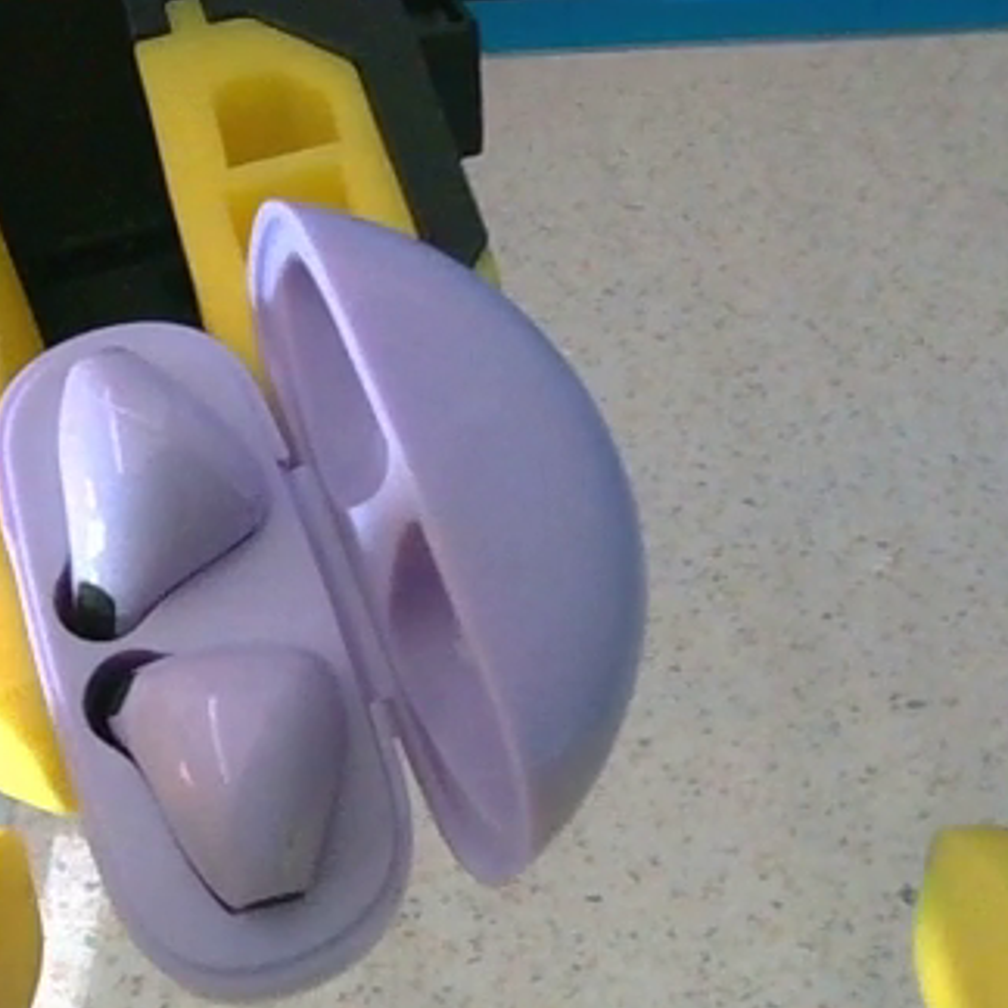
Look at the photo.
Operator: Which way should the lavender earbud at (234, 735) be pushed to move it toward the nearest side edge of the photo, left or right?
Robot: left
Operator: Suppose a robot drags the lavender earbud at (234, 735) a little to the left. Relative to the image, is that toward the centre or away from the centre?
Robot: away from the centre
